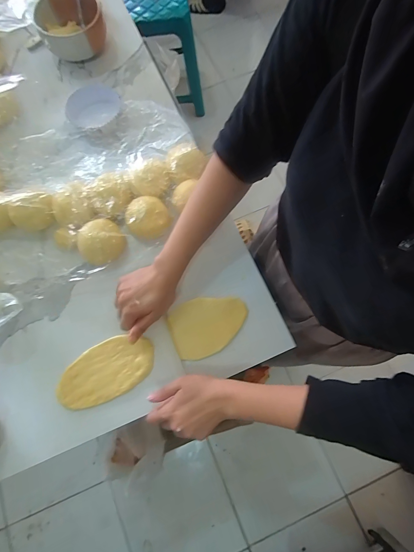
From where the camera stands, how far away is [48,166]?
1.628ft

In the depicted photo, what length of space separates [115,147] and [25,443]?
1.581 ft

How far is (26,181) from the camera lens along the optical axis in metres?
0.486

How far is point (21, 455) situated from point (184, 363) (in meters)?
0.259

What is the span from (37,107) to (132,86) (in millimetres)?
187

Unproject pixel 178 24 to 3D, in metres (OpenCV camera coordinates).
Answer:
(-0.115, -1.010, 1.161)

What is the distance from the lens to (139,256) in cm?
46.5

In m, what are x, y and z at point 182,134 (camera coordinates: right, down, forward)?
(-0.041, -0.237, 0.484)

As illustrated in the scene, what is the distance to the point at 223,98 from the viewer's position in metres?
1.511

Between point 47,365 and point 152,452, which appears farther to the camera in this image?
point 152,452

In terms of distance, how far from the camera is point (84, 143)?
1.650 ft

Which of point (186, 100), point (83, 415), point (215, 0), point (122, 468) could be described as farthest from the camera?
point (215, 0)

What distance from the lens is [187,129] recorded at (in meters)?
0.484

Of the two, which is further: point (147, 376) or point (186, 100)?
point (186, 100)

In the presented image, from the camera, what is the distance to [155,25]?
1.125 metres

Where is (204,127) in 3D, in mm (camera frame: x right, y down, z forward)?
(-14, -751, 1466)

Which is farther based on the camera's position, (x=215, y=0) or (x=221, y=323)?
(x=215, y=0)

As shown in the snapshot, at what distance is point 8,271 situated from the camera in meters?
0.479

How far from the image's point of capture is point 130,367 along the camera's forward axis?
435mm

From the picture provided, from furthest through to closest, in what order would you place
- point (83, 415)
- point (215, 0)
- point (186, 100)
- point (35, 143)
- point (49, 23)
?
point (215, 0), point (186, 100), point (49, 23), point (35, 143), point (83, 415)

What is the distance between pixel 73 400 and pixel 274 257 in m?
0.387

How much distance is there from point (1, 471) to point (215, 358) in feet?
1.094

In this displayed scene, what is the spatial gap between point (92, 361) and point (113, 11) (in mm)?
742
